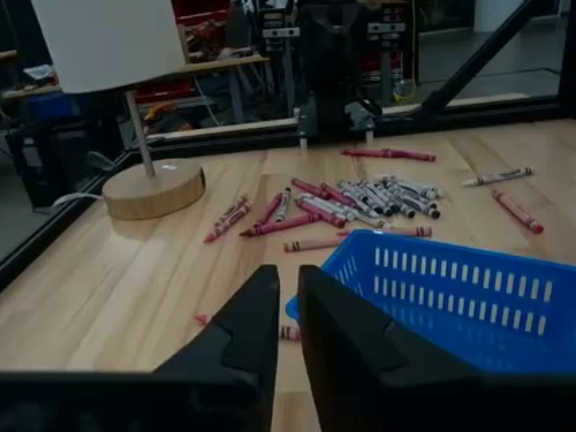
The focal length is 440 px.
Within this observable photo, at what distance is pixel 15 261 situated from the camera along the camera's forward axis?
460 mm

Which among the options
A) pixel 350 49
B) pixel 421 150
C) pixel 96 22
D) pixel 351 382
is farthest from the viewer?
pixel 421 150

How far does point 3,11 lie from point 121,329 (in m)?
4.12

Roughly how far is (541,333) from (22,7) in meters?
4.17

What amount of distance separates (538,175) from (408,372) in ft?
1.80

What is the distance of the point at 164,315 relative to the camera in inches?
14.65

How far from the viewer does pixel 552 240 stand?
0.41m

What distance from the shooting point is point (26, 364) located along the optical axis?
0.33 meters

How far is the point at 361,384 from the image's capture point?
0.07 meters

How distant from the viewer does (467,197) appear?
501 millimetres

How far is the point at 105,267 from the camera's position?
1.500ft

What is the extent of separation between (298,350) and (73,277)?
10.51 inches

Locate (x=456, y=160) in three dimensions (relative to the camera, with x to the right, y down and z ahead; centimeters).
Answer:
(22.5, -7.4, 60.2)

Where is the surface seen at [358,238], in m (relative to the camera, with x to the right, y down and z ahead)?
(0.054, 0.018, 0.342)

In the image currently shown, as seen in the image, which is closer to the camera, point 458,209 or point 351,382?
point 351,382

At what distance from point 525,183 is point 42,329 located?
20.79 inches

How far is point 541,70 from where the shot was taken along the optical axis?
3.61 meters

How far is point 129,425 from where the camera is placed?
34 millimetres

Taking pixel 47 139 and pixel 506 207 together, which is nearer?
pixel 506 207

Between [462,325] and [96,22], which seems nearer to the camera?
[462,325]

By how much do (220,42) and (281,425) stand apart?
11.016 feet

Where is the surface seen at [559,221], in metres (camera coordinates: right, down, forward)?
(0.260, 0.005, 0.437)

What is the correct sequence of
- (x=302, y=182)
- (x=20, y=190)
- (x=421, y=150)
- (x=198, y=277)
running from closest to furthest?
1. (x=198, y=277)
2. (x=302, y=182)
3. (x=421, y=150)
4. (x=20, y=190)
